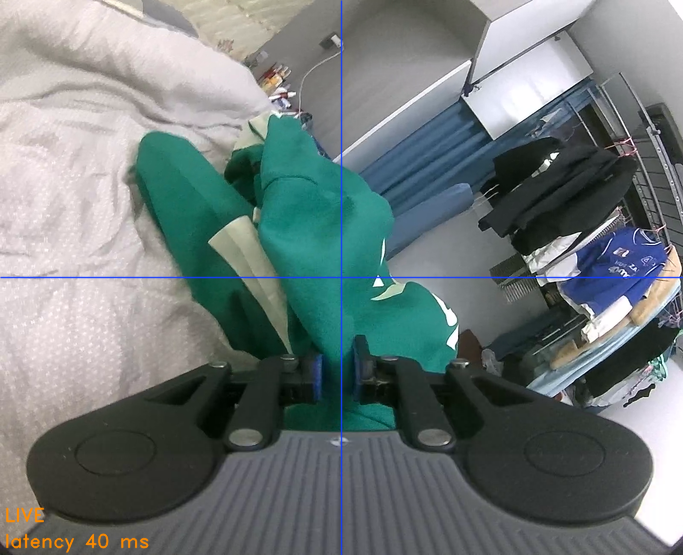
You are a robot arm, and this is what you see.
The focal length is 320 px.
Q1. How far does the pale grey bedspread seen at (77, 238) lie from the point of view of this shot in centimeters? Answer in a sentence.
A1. It's roughly 19.9 cm from the lens.

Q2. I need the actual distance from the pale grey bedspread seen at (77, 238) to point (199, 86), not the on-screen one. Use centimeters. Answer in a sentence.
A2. I'd say 34.5 cm.

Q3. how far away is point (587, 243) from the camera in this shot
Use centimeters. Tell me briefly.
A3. Looks like 144.9 cm.

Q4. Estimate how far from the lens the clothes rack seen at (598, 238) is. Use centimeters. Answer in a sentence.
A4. I'd estimate 141.2 cm.

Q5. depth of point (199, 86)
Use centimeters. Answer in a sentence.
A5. That's 41.7 cm.

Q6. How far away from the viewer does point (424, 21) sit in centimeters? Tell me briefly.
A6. 109.4 cm from the camera.

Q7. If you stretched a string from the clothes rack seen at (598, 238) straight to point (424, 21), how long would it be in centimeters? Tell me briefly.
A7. Roughly 149.7 cm in a straight line.

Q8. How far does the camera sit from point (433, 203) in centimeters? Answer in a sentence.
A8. Its depth is about 147.3 cm.

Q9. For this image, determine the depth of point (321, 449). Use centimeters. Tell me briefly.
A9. Roughly 5.8 cm from the viewpoint.

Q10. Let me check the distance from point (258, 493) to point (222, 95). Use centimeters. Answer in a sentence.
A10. That's roughly 59.2 cm.

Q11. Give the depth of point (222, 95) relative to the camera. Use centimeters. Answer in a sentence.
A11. That's 48.1 cm.

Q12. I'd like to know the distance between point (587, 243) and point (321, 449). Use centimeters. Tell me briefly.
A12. Roughly 199.6 cm.

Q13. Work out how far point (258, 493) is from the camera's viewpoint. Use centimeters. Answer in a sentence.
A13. It's about 4.4 cm away.

